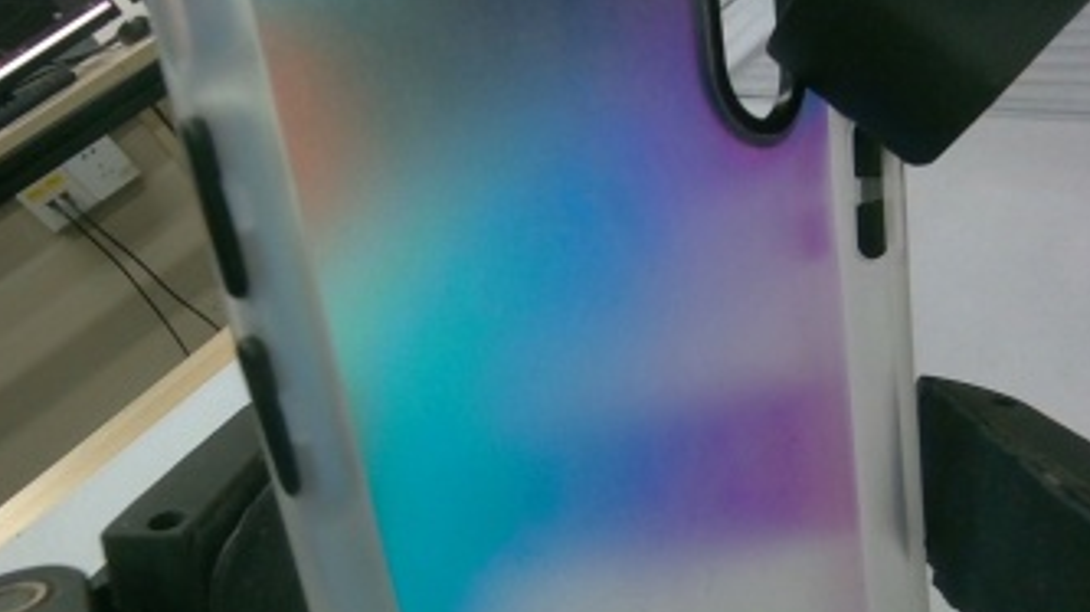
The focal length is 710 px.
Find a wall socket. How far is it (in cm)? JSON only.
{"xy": [96, 171], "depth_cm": 117.1}
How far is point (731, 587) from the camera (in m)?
0.081
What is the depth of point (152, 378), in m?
1.313
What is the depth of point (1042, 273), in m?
0.189
